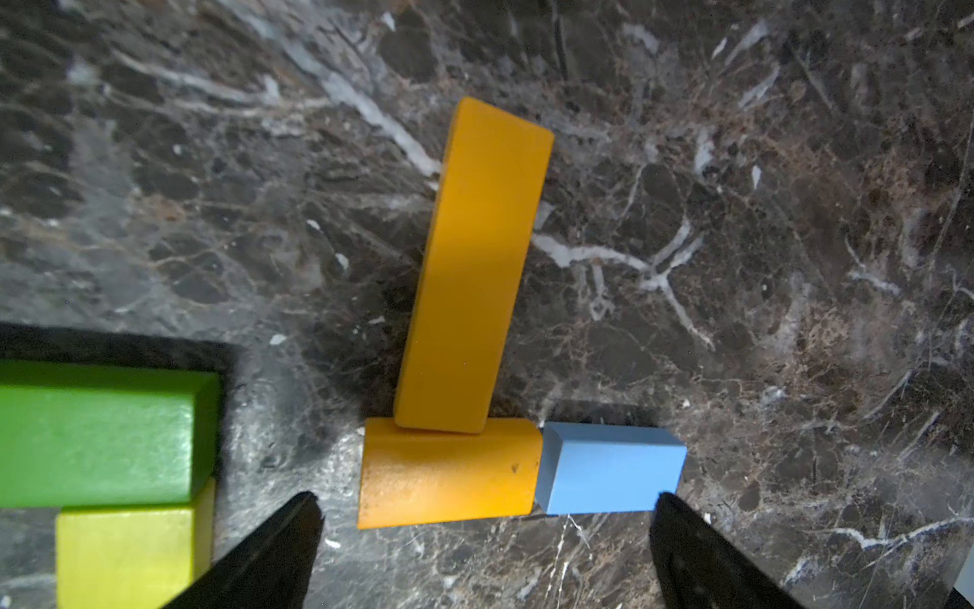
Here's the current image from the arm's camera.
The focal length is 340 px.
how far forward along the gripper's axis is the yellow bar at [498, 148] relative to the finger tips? 0.04 meters
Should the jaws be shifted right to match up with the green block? No
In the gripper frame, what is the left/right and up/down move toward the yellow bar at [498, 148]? Right: 0.00 meters, then up: 0.08 meters
